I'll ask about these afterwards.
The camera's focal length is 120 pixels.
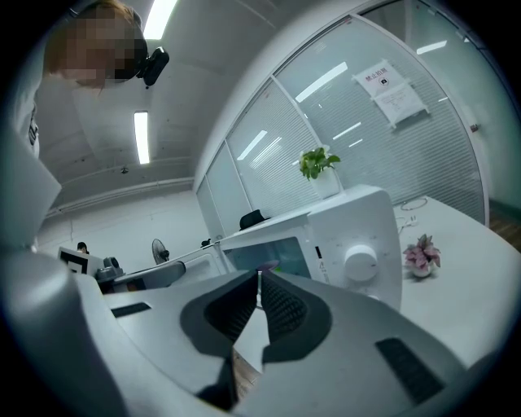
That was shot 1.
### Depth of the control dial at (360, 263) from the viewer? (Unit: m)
0.10 m

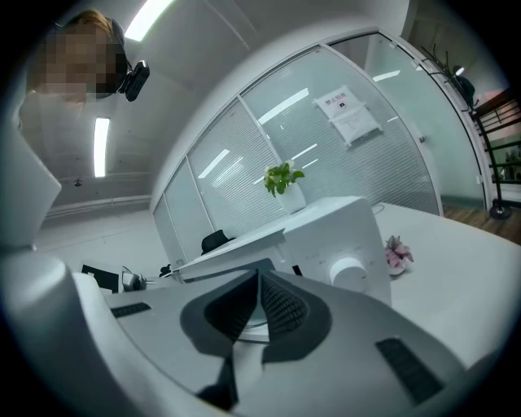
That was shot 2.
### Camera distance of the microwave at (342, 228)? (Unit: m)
0.11 m

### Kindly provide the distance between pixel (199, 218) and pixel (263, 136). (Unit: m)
1.31 m

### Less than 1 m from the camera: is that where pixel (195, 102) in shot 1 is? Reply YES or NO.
NO

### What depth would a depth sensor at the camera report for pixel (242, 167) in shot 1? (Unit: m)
1.57 m

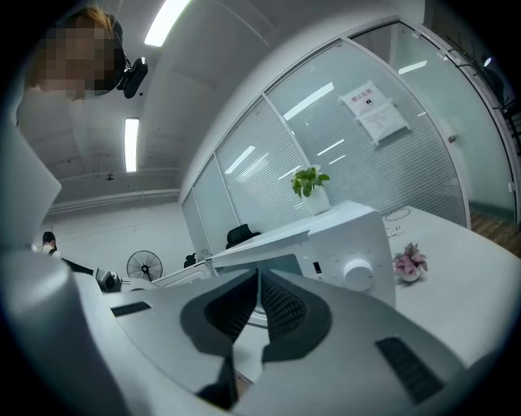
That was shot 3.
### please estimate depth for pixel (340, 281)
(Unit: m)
0.14 m

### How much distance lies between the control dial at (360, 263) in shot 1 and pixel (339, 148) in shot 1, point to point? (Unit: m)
0.96 m

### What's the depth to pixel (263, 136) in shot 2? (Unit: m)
1.03 m

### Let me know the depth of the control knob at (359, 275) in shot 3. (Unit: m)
0.11 m

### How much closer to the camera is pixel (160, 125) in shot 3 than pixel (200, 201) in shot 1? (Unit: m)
1.24 m

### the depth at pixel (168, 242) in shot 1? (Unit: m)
2.58 m

